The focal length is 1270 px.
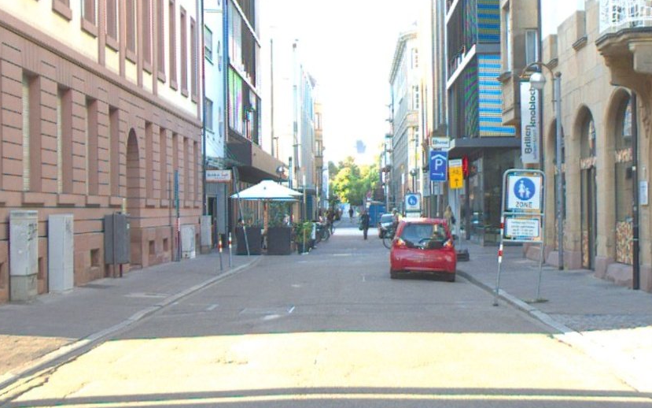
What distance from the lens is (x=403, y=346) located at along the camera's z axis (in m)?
15.2

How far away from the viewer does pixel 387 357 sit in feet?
46.6

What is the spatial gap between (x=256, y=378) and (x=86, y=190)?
1670cm

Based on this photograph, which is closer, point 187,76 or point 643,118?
point 643,118

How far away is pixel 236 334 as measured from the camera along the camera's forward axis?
1710cm

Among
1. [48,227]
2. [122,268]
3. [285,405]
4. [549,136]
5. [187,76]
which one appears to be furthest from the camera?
[187,76]

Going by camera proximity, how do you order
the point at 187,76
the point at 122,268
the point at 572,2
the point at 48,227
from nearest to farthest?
the point at 48,227, the point at 572,2, the point at 122,268, the point at 187,76

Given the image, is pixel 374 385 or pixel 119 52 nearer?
pixel 374 385

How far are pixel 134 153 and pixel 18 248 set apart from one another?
13.8 m

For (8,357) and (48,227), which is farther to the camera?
(48,227)

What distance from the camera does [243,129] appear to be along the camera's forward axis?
6605 cm

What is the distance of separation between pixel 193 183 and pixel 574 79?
2027 centimetres

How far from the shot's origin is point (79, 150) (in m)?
27.8

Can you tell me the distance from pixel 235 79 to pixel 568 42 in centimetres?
3279

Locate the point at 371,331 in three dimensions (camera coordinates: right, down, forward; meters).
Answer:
(0.61, 1.64, 17.12)

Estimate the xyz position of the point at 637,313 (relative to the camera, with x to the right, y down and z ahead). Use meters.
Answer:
(4.65, 1.56, 18.77)

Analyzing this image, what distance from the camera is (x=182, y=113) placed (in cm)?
4389

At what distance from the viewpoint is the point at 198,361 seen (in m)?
14.3

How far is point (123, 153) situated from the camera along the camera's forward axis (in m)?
33.3

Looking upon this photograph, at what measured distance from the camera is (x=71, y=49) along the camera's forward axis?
27.4 m

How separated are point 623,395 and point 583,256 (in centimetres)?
1961

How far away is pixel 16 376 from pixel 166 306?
32.6 feet

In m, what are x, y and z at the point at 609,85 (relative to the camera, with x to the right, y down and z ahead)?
(5.86, -2.33, 26.04)
